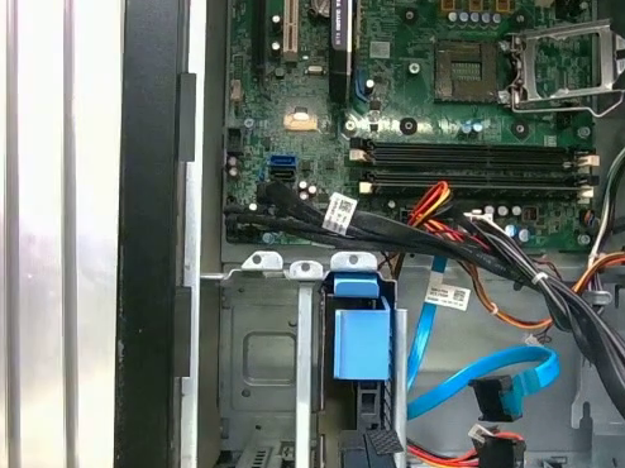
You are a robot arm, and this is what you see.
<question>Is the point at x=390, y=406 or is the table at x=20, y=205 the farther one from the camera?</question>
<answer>The table at x=20, y=205</answer>
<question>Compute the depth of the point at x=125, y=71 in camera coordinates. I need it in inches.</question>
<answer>Roughly 7.1 inches</answer>
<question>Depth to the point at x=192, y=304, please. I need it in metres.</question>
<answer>Roughly 0.180 metres</answer>
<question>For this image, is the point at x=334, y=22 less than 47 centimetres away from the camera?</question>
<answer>Yes</answer>
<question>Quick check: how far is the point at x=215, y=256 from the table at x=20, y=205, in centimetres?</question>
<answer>Roughly 15.3 centimetres</answer>
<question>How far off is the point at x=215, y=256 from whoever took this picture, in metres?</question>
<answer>Roughly 0.316 metres</answer>
